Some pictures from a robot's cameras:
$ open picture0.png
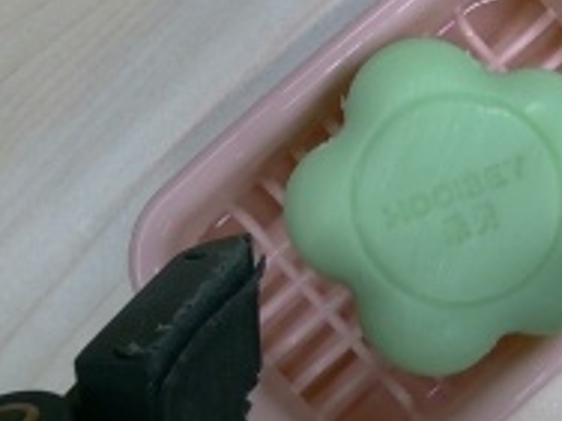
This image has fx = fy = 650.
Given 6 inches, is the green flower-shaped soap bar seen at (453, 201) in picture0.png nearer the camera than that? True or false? true
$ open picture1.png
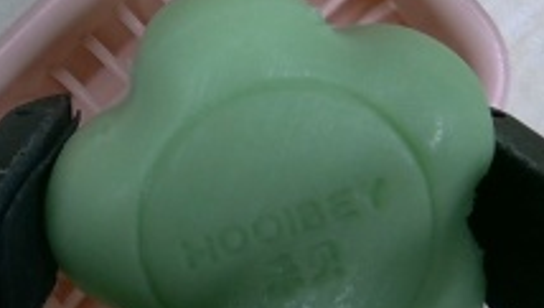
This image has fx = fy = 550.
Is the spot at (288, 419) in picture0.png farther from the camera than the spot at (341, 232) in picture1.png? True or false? true
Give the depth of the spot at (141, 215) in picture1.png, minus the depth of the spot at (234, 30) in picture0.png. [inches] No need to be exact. -4 inches
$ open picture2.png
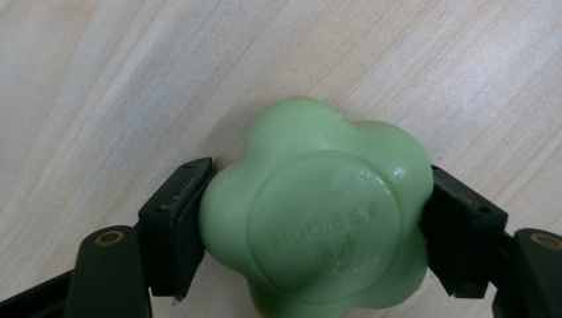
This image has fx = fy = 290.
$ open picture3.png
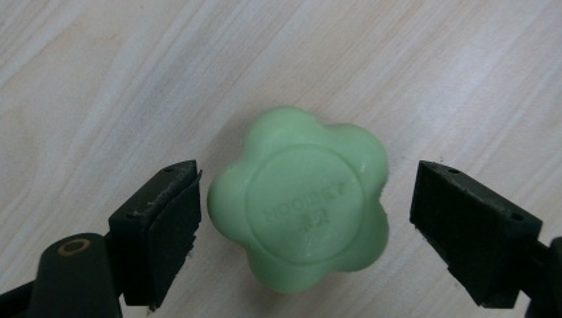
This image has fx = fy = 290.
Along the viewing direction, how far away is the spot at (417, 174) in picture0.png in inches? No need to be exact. 5 inches
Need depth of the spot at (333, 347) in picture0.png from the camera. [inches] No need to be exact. 6 inches
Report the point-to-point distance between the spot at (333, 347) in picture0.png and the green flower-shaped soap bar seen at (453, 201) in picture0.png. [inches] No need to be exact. 2 inches
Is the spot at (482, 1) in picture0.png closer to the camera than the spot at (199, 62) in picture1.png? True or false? false
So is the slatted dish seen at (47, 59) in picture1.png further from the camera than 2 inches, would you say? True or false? true
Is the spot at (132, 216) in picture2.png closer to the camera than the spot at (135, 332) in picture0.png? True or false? false
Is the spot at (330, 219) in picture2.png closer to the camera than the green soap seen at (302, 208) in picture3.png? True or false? true
